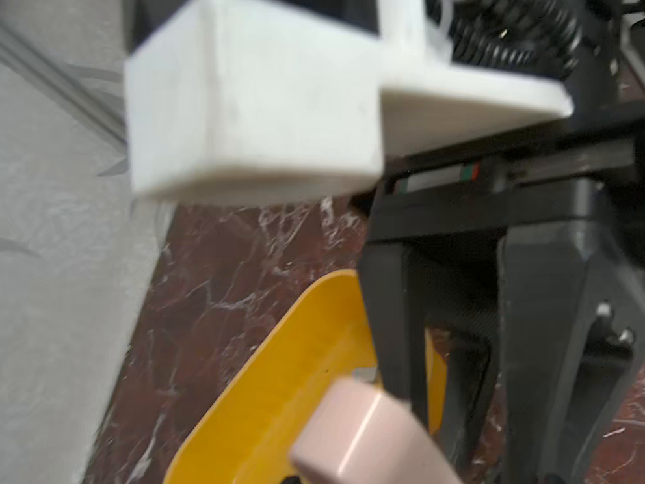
How far off is the spot at [294, 340] from whoever took this picture?
Answer:
I'd say 42.0 cm.
Which is the more distant of the spot at [97, 148] and the spot at [308, 345]?
Answer:
I'd go with the spot at [97, 148].
Give me the range from the camera to the spot at [51, 4].
Answer:
About 71.1 cm.
Estimate the distance that separates the spot at [308, 345] and the spot at [506, 451].
Answer:
Roughly 34.5 cm in a straight line.
